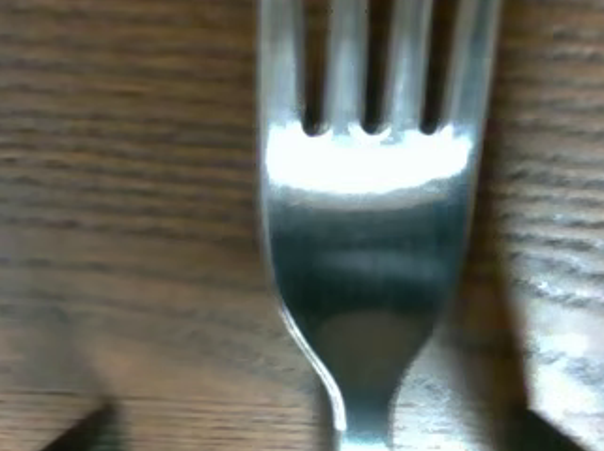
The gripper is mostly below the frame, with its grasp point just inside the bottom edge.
camera image wise should i go up or down to be aiming at the metal fork @ column 364, row 188
Tell me briefly. Up, in the image.
